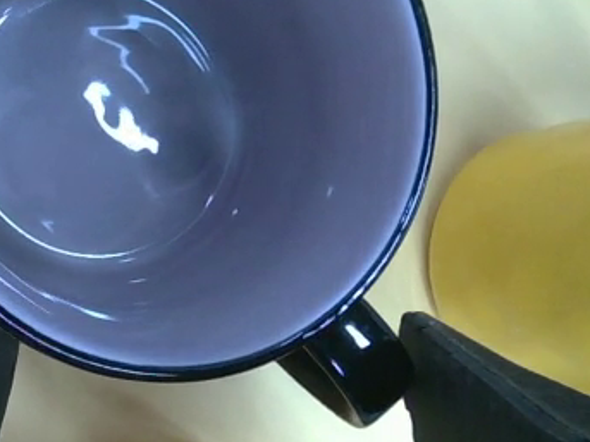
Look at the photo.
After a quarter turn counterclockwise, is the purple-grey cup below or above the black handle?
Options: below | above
below
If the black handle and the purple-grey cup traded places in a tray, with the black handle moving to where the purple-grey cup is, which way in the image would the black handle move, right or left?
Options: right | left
left
